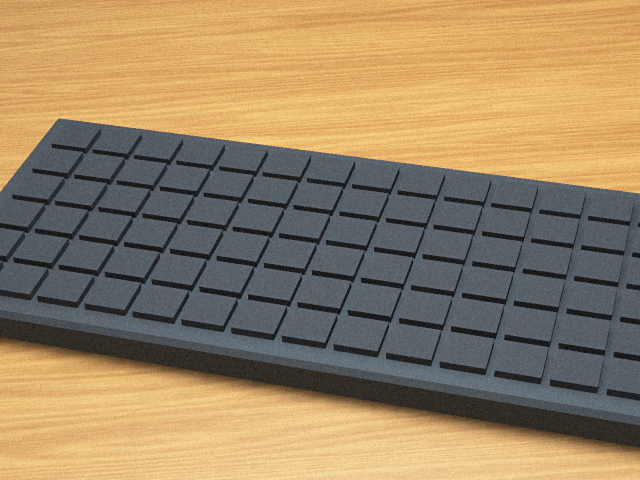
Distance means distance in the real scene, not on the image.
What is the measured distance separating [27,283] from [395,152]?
0.177m

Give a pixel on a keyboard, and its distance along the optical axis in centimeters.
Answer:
(330,275), 52.8 centimeters

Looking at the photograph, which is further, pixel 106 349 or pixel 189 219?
pixel 189 219

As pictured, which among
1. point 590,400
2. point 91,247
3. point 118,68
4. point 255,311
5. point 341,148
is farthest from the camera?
point 118,68

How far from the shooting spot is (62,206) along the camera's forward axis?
56.8 cm

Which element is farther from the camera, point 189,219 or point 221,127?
point 221,127

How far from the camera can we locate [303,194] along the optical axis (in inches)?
22.36

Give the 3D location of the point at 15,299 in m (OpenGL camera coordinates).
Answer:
(-0.113, -0.022, -0.527)

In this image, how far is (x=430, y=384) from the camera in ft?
1.585

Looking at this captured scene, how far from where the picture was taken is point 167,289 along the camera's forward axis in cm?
52.4

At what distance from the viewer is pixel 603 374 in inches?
19.00

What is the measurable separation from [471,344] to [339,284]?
0.058 m

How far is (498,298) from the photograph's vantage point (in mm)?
512

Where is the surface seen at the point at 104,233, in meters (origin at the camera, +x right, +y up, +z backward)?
(-0.084, 0.003, -0.552)

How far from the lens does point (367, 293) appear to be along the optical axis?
517mm

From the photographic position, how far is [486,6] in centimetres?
72.1

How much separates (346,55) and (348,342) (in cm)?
22.9

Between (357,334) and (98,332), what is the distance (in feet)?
0.310
